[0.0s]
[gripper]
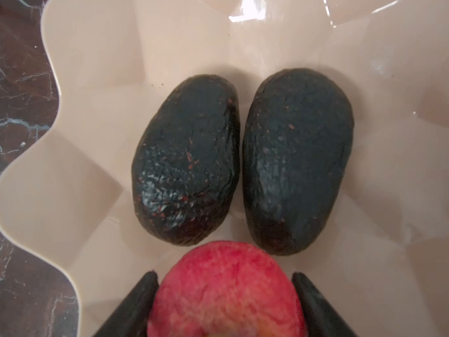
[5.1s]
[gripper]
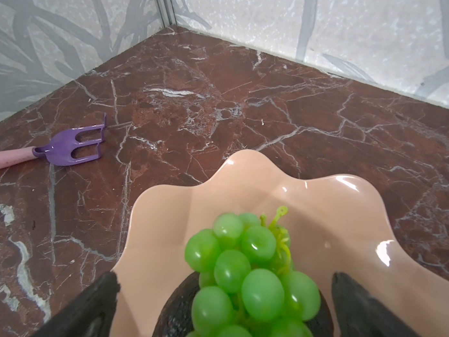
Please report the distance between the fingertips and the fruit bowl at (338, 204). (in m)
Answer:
0.129 m
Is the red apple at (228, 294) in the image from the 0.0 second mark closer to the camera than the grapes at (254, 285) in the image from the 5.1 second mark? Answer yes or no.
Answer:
yes
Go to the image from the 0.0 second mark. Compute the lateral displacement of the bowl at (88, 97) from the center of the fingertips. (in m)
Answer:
0.077 m left
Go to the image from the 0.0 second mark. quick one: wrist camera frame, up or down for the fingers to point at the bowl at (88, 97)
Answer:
up
